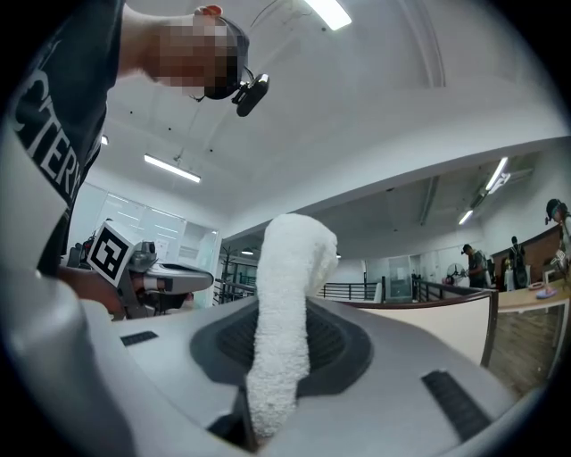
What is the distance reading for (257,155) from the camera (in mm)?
2742

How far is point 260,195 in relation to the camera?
2760 mm

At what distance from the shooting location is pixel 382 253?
4555 millimetres

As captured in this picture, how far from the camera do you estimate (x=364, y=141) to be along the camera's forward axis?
1.412 metres

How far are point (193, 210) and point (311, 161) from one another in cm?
309.9

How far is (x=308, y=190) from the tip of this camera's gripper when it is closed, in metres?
1.846

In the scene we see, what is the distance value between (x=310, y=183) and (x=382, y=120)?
135.7 centimetres

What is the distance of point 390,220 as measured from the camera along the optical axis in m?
3.671

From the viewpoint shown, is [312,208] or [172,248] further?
[172,248]

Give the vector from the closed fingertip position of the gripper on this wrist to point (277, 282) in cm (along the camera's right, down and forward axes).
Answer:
(0.0, -1.1, -0.9)

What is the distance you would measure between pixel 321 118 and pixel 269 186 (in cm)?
157.9

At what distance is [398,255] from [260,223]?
5141mm

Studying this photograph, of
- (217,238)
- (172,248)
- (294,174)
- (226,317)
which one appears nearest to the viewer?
(226,317)

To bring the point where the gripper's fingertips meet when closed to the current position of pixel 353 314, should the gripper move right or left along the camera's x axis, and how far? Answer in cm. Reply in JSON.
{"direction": "right", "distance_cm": 4.8}

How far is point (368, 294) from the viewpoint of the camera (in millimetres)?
4665

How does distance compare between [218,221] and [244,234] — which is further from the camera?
[218,221]

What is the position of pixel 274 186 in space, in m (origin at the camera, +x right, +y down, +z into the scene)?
(-0.230, -0.780, 2.504)

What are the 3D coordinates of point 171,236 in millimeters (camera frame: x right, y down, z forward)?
(-2749, 220, 2657)

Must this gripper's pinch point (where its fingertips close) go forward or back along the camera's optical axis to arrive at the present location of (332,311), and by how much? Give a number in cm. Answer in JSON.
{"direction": "back", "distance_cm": 3.2}

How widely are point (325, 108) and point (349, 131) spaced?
2.118 ft

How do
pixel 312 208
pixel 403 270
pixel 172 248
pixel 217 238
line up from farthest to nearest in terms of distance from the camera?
pixel 403 270, pixel 217 238, pixel 172 248, pixel 312 208

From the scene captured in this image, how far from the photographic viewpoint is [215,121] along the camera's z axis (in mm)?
1970

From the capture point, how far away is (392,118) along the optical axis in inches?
46.36

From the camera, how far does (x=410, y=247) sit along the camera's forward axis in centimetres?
389.3

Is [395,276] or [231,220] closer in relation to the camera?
[231,220]

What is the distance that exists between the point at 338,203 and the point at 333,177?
1.111 ft

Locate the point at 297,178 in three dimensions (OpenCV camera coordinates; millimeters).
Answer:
(178, -768, 2080)
